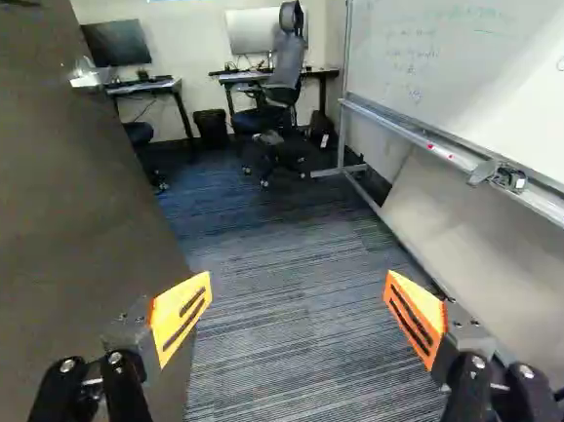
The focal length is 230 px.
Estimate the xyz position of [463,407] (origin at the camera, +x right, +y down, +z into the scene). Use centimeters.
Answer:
(6.8, 7.4, 7.8)

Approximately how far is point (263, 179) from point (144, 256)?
4.781 ft

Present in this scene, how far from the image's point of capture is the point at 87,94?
628 mm

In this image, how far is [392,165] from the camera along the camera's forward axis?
1750mm

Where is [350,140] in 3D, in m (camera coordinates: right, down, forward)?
(0.727, -0.738, 2.464)

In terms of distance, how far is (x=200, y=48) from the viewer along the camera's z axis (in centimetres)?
257.1

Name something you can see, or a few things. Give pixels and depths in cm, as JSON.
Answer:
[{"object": "lever handle", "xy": [88, 76], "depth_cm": 58.3}, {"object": "door", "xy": [64, 205], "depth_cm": 48.6}]

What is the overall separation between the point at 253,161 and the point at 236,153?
32.8cm

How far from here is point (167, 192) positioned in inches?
84.26

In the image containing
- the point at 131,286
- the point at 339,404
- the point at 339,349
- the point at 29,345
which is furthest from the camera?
the point at 339,349

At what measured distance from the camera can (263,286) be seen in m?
1.242

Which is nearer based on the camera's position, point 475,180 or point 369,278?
point 475,180

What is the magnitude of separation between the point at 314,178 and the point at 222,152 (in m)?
1.252

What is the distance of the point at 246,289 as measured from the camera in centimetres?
123.0

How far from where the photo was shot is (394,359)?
891 mm

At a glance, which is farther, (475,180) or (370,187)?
(370,187)

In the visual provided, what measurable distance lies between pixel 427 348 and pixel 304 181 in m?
2.051

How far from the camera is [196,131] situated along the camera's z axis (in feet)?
9.966
